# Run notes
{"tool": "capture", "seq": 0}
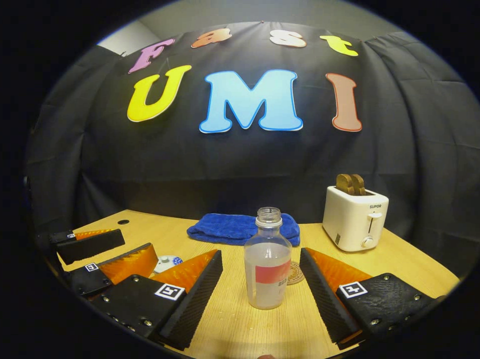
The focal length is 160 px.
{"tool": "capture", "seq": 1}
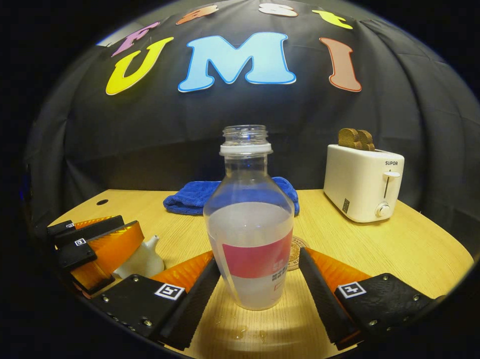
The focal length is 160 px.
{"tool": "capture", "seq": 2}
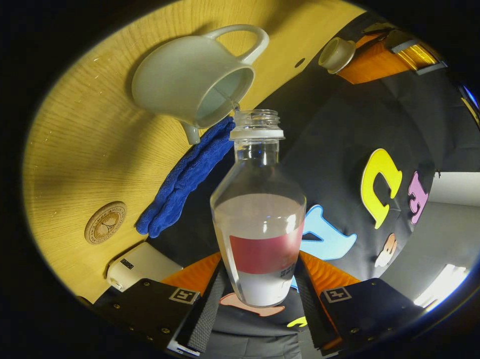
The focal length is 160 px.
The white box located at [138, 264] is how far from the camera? ~10 in
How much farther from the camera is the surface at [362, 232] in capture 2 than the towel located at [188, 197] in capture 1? 3 in
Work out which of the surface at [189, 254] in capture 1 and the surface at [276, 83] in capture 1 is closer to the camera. the surface at [189, 254] in capture 1
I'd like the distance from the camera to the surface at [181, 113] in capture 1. ~16 in
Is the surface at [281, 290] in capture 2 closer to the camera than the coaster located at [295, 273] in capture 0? yes
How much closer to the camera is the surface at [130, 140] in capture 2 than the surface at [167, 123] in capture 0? 15 in
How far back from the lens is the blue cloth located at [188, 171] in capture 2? ~12 in
